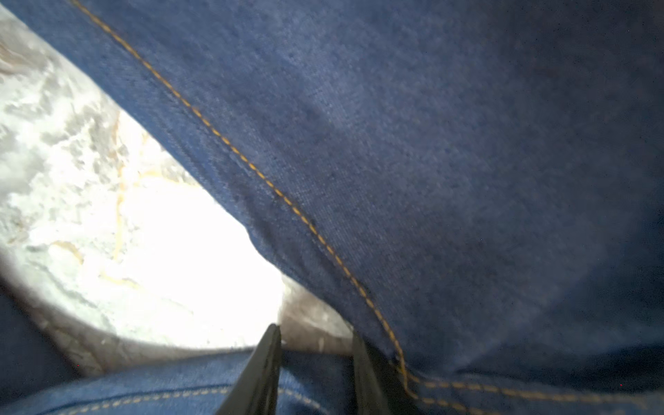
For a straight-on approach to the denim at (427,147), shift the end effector 1.4in to the right and 2.7in up.
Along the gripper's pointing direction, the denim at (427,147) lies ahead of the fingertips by 0.5in.
